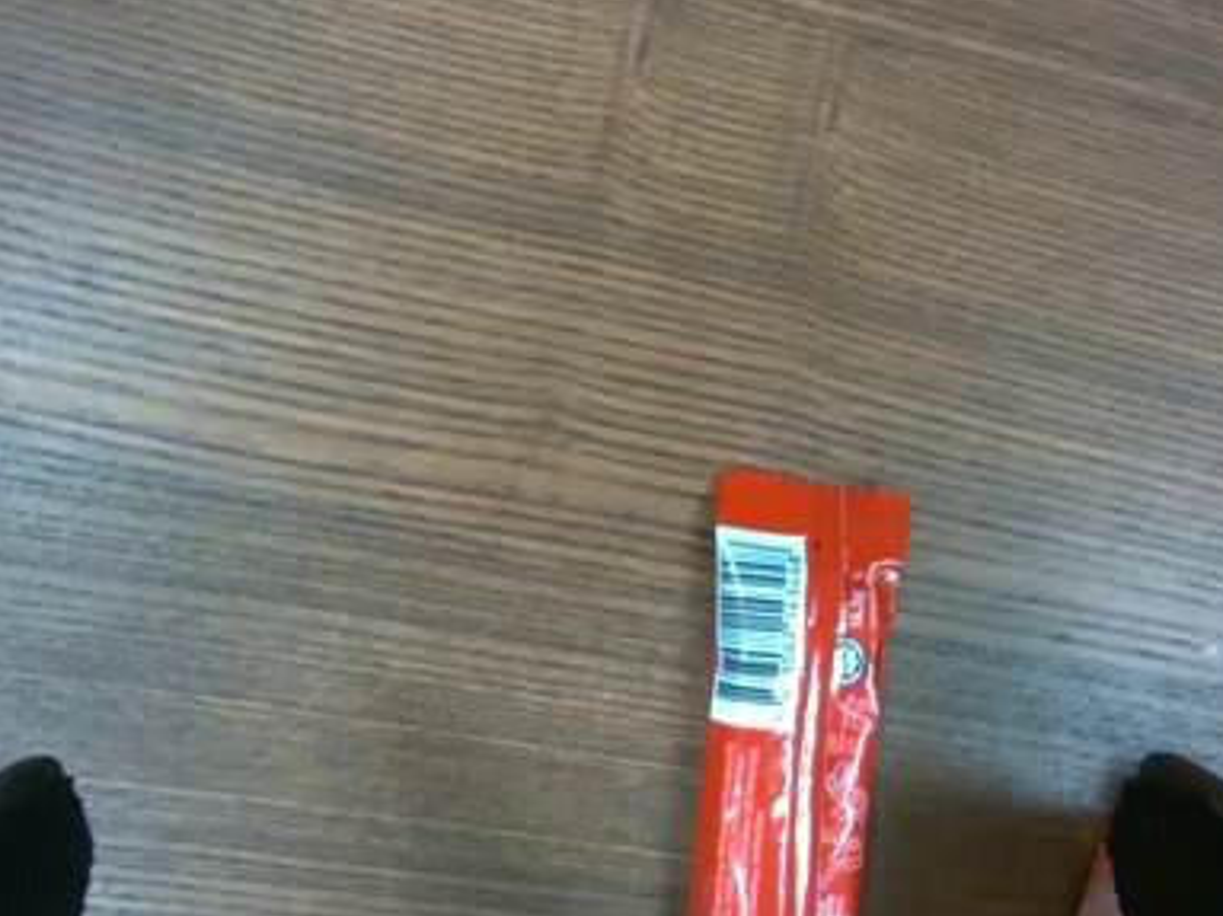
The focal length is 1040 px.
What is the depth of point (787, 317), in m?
0.183
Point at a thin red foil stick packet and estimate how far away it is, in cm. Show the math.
Location: (812, 540)
Opposite edges: (710, 745), (876, 758)
Span in the image = √((876 - 710)² + (758 - 745)²) = 167 px
True span ≈ 2.9 cm
Depth = focal length × true span / span in the image = 1040 × 2.9 / 167 = 18.1 cm
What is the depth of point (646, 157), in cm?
17.9
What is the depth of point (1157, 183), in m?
0.196
